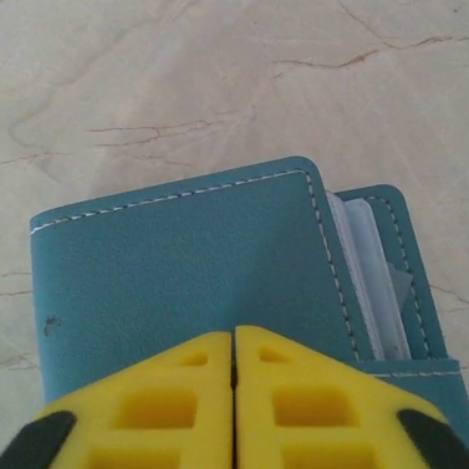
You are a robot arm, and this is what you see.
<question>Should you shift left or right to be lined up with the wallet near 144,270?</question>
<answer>Left, I think.</answer>
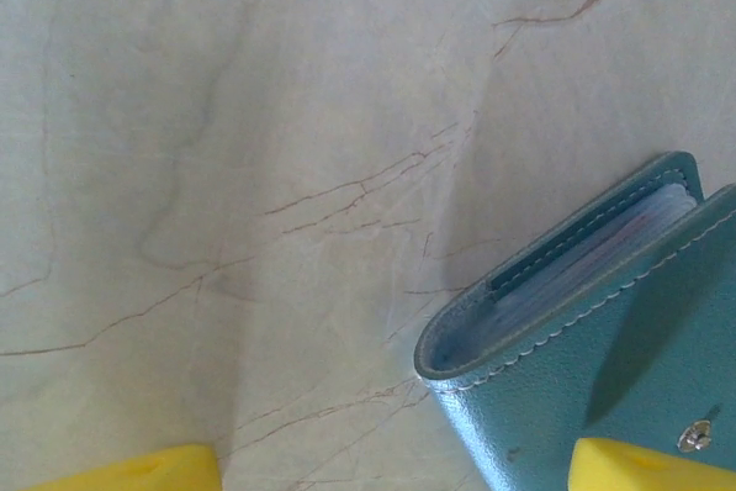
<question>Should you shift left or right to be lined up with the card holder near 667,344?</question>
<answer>Right, I think.</answer>
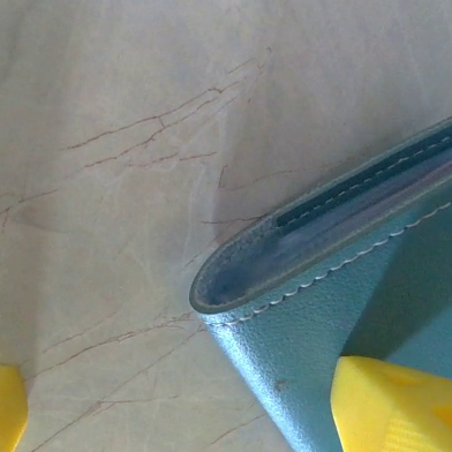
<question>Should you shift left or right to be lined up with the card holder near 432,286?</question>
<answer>Right, I think.</answer>
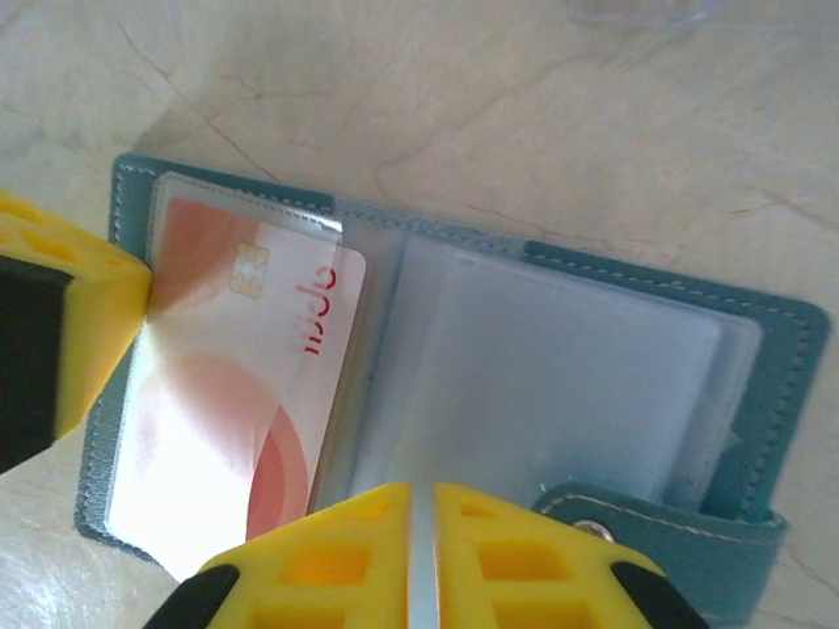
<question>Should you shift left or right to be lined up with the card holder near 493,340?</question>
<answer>Right, I think.</answer>
